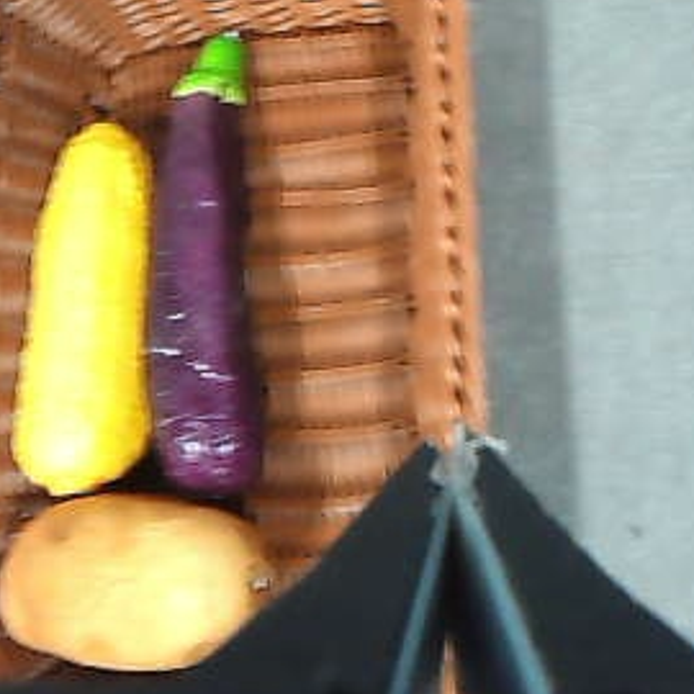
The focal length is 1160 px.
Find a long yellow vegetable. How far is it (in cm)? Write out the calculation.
Location: (88, 307)
Opposite edges: (80, 132), (80, 492)
Size in pixels = 492 − 132 = 360 px
True size ≈ 12.5 cm
Distance from the camera = focal length × true size ÷ size in pixels = 1160 × 12.5 ÷ 360 = 40.3 cm
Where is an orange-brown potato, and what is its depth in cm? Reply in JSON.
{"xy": [134, 577], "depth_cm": 36.2}
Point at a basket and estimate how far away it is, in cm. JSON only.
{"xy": [420, 145], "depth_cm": 40.5}
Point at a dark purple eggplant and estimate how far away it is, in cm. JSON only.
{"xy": [201, 291], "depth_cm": 39.4}
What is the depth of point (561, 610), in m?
0.091
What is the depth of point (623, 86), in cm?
42.4
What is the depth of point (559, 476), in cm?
40.8
